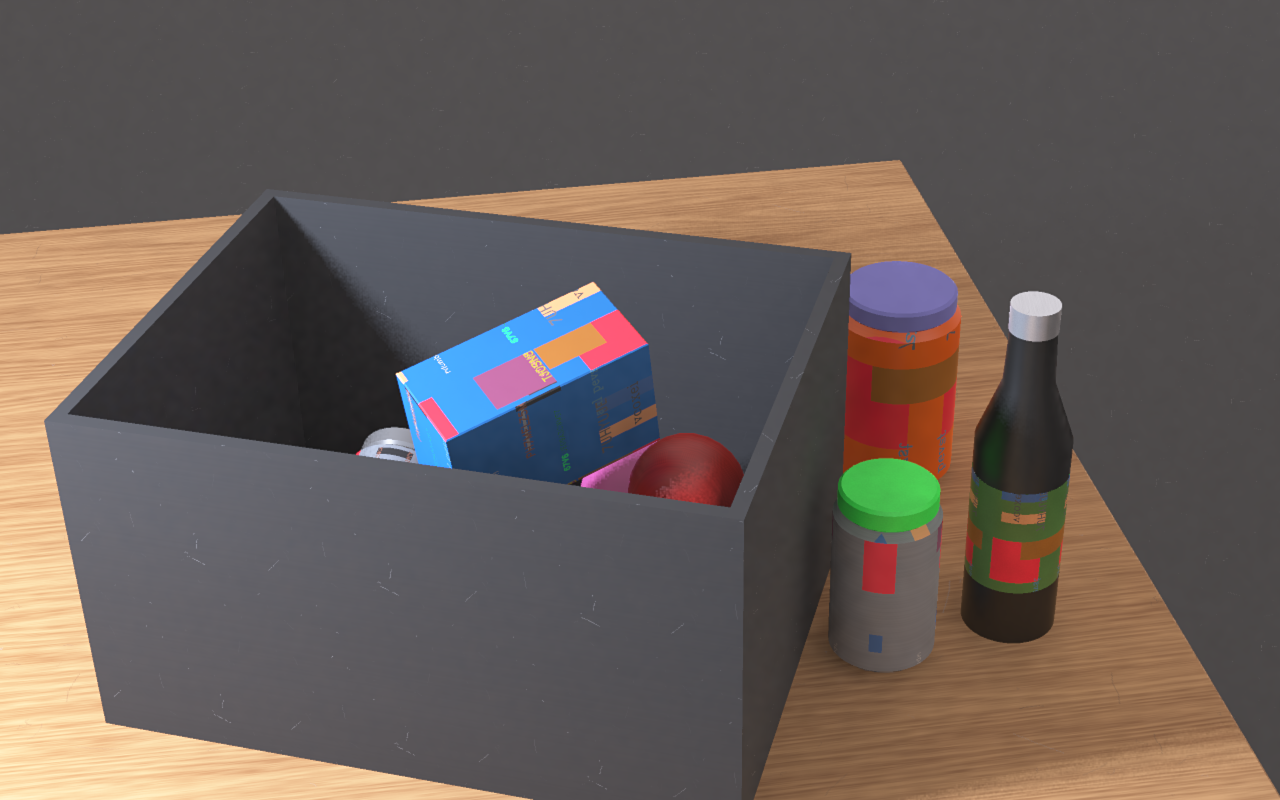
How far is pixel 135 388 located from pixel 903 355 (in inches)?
19.95

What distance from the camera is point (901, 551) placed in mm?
1236

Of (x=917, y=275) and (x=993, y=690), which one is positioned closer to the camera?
(x=993, y=690)

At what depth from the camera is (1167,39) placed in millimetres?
4123

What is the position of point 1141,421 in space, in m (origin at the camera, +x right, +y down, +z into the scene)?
(0.712, 0.031, 2.929)

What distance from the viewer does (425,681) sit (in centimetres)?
117.5

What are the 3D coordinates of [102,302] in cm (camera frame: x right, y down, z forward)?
(-44.8, -8.1, 172.0)

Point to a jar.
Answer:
[901,365]

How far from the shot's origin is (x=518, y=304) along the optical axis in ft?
4.518

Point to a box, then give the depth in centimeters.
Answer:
(537, 394), 113.6 centimeters

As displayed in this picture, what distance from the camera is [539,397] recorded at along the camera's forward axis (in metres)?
1.136

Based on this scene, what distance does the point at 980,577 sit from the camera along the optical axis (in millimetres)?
1300

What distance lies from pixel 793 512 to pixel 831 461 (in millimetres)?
130

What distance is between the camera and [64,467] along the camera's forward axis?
116.4 cm

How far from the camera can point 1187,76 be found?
3.964 metres

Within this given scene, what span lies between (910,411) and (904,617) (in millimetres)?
201

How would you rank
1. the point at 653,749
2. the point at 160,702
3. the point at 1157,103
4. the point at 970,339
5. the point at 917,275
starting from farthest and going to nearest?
the point at 1157,103
the point at 970,339
the point at 917,275
the point at 160,702
the point at 653,749

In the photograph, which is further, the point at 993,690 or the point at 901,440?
the point at 901,440

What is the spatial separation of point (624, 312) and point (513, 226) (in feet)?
0.302
